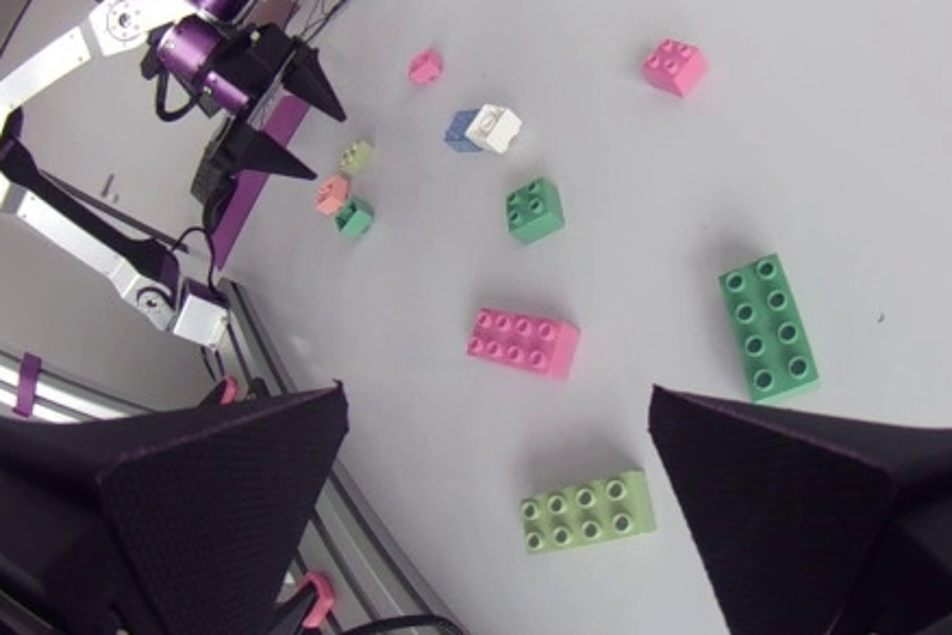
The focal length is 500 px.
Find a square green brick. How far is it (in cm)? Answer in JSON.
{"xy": [535, 220], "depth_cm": 30.7}
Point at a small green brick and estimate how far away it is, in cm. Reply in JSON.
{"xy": [772, 340], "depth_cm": 19.0}
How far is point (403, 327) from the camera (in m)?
0.377
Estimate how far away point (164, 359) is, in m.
2.268
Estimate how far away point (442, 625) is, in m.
0.157
